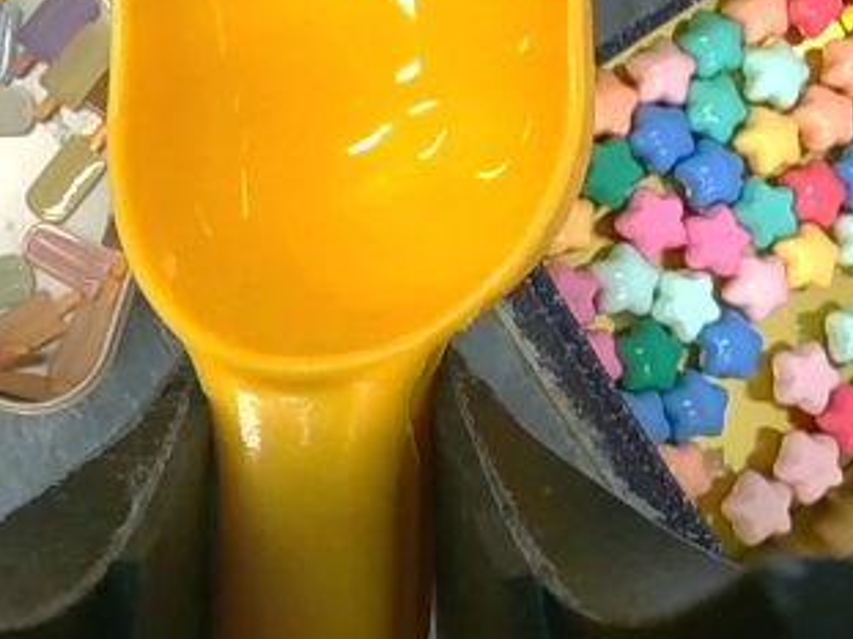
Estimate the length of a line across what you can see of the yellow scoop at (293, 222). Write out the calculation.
Physical size: about 5.0 cm
Opposite edges: (122, 222), (555, 222)
Apparent size = 555 - 122 = 433 px
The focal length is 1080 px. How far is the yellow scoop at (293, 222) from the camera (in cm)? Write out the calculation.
Depth = focal length * physical size / apparent size = 1080 * 5.0 / 433 = 12.5 cm
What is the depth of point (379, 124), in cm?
13.5
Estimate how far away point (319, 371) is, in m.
0.118
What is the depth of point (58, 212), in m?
0.331
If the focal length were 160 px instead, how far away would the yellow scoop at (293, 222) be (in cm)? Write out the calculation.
Depth = focal length * physical size / apparent size = 160 * 5.0 / 433 = 1.8 cm
